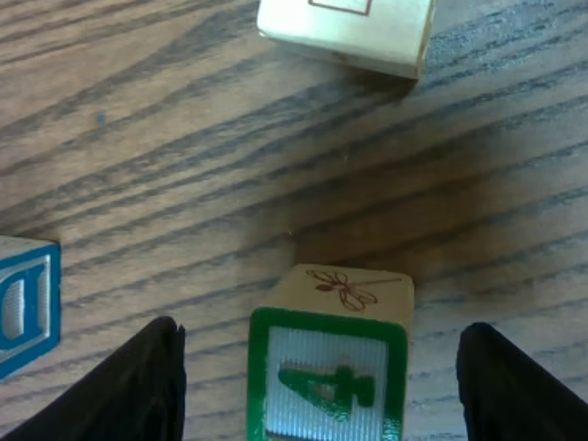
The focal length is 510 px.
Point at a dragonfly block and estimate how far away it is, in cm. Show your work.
Pixel: (332, 318)
Endpoints: (248, 353), (406, 361)
Size in pixels = sqrt((406 - 248)^2 + (361 - 353)^2) = 158 px
Physical size ≈ 2.9 cm
Depth = focal length * physical size / size in pixels = 510 * 2.9 / 158 = 9.4 cm
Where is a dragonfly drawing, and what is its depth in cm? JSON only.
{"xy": [358, 297], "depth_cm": 10.4}
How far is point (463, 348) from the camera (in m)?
0.09
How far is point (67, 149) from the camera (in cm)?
13.6
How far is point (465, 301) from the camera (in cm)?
12.0
